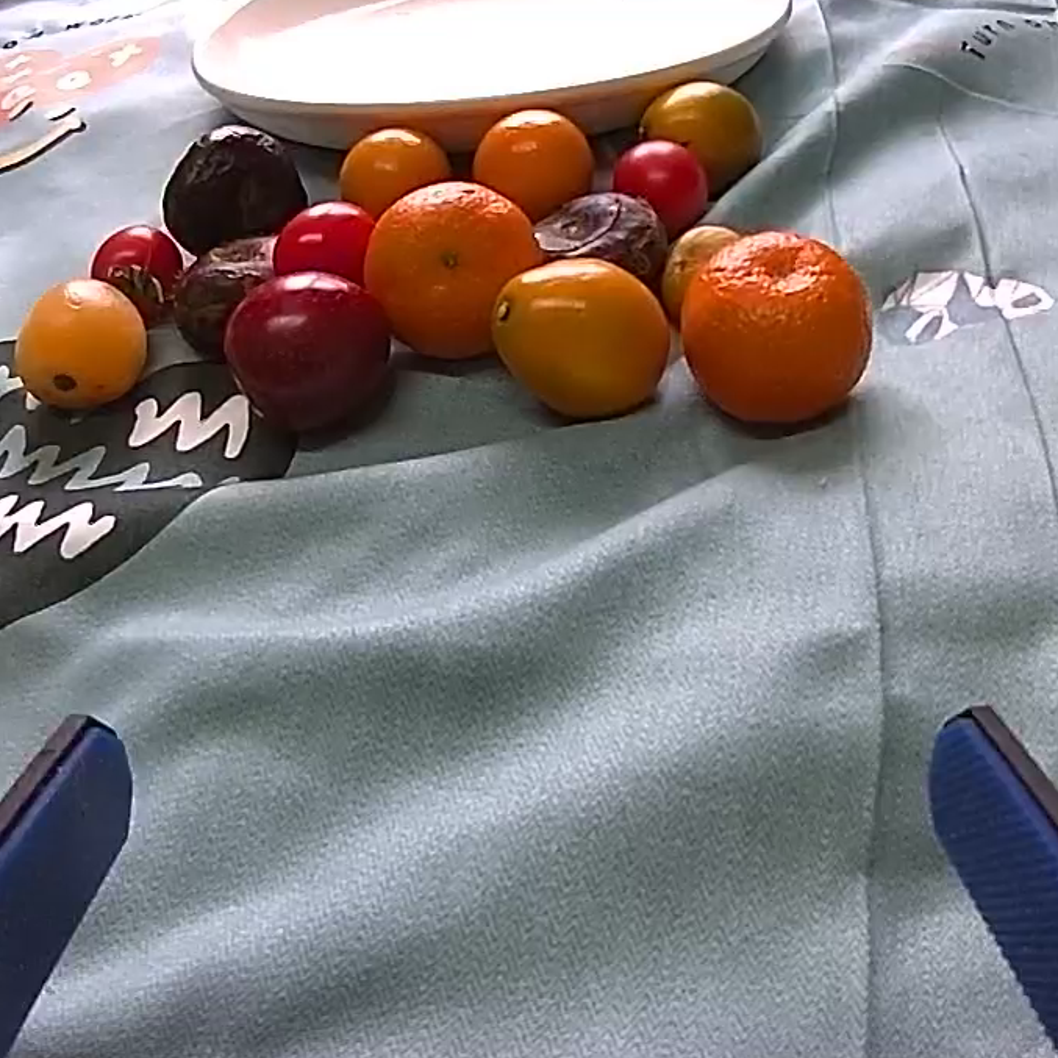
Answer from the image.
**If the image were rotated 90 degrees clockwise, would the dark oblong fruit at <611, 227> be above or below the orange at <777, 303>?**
Above.

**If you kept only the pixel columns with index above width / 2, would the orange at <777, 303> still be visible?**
Yes.

